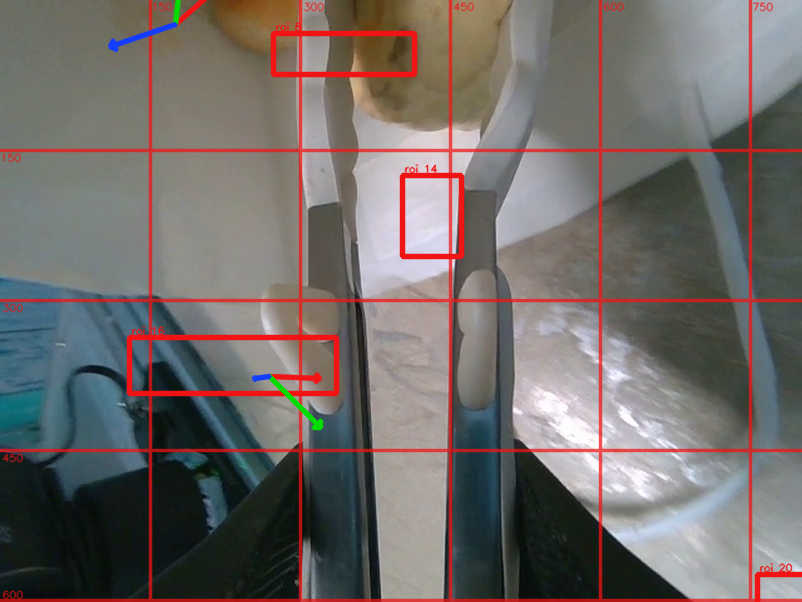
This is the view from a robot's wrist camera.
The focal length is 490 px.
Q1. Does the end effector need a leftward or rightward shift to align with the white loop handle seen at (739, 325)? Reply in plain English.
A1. I'm going with right.

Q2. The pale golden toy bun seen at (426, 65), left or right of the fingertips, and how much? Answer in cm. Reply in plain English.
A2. From here, 0.4 centimetres to the right.

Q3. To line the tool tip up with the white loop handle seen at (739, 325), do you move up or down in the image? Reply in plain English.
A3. In the picture, up.

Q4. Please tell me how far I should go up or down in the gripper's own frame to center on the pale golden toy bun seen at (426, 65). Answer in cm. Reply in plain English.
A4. A correction of 6.8 centimetres up.

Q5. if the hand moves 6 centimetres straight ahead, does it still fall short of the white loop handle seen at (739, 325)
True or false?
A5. False

